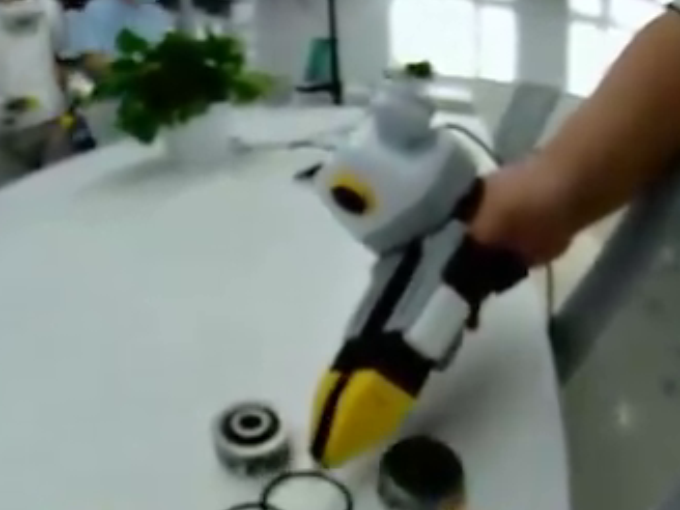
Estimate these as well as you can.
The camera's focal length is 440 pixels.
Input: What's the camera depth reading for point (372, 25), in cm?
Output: approx. 424.4 cm
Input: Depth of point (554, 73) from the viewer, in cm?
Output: approx. 401.3 cm
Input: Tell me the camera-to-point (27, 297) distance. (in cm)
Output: approx. 36.7 cm
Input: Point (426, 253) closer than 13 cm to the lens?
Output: no
